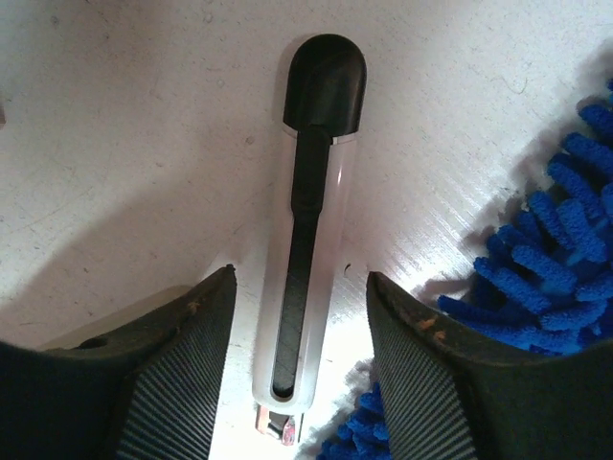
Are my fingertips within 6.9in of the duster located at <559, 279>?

Yes.

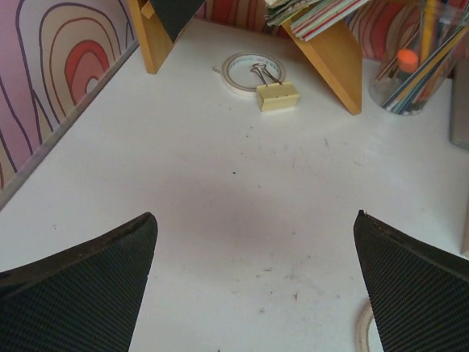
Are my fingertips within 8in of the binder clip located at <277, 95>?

No.

